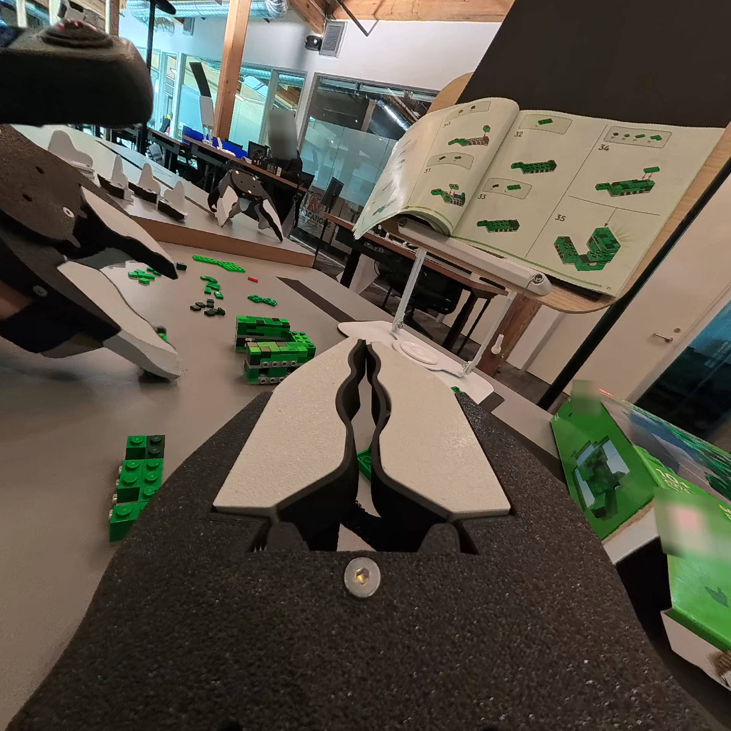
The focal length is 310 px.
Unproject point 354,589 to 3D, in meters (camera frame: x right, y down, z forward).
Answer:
(-0.002, 0.037, 0.051)

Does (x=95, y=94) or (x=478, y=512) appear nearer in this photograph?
(x=478, y=512)

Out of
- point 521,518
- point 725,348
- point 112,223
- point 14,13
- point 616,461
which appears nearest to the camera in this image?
point 521,518

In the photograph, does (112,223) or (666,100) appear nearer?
(112,223)

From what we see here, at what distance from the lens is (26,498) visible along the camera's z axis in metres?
0.132

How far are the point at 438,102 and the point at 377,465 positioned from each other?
548mm

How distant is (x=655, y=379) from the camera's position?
2836 millimetres

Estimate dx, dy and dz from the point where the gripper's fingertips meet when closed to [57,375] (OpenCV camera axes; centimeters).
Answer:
(-19.3, 1.6, 4.9)

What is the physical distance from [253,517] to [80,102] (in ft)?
0.613

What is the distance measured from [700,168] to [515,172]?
0.163 meters

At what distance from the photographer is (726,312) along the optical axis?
2595 mm

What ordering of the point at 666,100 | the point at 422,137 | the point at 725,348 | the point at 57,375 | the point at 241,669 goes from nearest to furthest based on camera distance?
the point at 241,669 → the point at 57,375 → the point at 666,100 → the point at 422,137 → the point at 725,348

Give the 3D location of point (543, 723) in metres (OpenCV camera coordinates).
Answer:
(0.021, 0.043, 0.037)

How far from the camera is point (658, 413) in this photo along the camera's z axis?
2937 mm

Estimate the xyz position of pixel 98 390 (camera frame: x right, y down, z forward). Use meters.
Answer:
(-0.169, 0.016, 0.195)

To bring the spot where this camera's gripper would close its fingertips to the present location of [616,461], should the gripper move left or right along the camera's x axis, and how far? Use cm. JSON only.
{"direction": "right", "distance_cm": 20.9}

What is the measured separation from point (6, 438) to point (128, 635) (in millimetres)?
178

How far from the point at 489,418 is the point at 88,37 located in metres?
0.211

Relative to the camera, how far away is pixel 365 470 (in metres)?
0.217

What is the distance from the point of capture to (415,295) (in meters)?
2.459

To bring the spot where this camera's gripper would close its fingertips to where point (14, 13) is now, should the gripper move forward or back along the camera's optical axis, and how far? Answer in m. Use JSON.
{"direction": "forward", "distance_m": 4.078}

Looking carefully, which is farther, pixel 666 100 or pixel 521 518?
pixel 666 100

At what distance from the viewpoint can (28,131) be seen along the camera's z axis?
724 millimetres

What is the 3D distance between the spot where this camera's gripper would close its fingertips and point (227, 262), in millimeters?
465

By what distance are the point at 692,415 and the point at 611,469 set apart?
3.789 metres

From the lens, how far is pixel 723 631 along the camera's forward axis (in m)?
0.149

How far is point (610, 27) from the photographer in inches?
13.45
